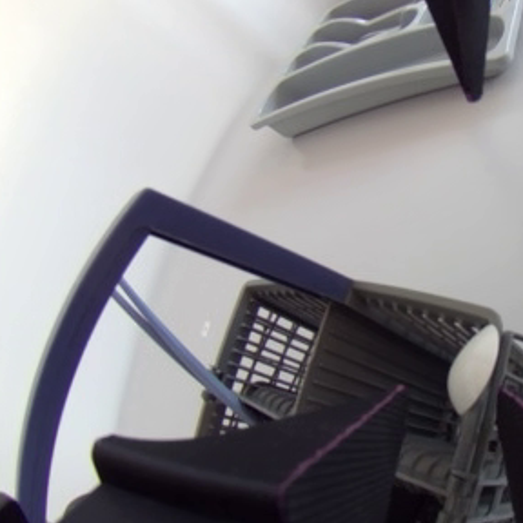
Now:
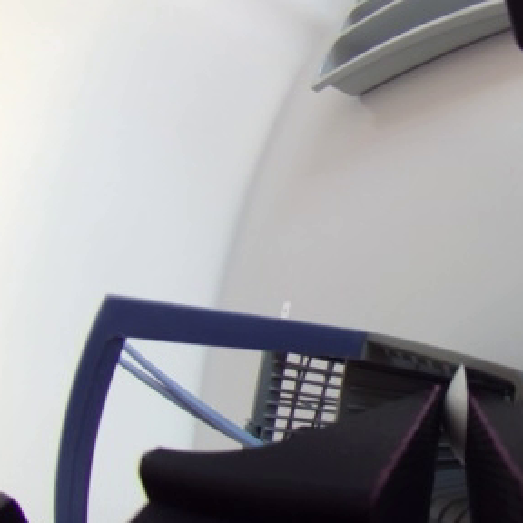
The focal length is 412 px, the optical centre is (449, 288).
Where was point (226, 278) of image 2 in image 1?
[156, 295]
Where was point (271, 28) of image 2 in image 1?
[226, 56]
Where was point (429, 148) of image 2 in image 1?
[344, 194]
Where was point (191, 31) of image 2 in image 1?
[154, 50]
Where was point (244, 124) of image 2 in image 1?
[188, 148]
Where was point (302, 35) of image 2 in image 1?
[254, 67]
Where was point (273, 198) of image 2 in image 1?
hidden
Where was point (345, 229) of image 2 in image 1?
hidden
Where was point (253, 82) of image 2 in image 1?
[202, 108]
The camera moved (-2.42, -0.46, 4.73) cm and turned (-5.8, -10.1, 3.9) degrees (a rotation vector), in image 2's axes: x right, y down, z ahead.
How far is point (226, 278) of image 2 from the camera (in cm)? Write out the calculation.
Same point in image 1: (156, 295)
Lens distortion: too large to triangulate
Depth ≈ 61.1 cm
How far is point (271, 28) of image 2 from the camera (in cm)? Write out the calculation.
Same point in image 1: (226, 56)
Lens distortion: too large to triangulate
Depth ≈ 65.8 cm
